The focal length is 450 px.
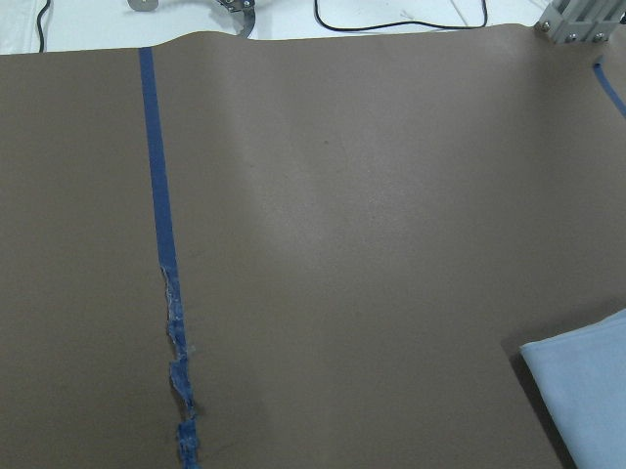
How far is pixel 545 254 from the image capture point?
1.020 feet

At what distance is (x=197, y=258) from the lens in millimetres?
276

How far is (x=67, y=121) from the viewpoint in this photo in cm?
31.5

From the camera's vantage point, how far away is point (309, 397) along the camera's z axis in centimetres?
24.4

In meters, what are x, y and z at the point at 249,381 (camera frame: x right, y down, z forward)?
(-0.034, 0.077, 0.244)

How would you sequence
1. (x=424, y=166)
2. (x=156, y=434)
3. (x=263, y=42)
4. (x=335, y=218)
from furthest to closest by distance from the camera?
(x=263, y=42) → (x=424, y=166) → (x=335, y=218) → (x=156, y=434)

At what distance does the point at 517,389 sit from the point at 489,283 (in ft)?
0.217

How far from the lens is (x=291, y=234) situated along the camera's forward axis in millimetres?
293

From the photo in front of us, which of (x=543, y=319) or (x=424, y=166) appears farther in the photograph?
(x=424, y=166)

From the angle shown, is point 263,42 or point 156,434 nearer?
point 156,434

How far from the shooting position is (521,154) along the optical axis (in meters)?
0.356

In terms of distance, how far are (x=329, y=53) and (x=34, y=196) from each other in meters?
0.251

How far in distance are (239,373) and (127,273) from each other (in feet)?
0.291

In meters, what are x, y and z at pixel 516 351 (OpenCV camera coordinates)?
(0.122, 0.069, 0.273)

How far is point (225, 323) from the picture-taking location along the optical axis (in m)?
0.258

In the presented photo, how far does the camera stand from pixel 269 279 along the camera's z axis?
0.275 meters

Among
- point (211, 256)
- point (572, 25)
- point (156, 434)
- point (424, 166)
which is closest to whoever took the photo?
point (156, 434)

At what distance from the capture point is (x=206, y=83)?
1.150 feet

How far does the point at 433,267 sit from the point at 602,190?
0.163 m

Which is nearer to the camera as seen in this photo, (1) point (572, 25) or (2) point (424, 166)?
(2) point (424, 166)

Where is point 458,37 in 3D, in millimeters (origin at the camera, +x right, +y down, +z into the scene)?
(134, -185, 421)

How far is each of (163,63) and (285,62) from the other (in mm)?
96

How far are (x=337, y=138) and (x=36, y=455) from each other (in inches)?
10.40
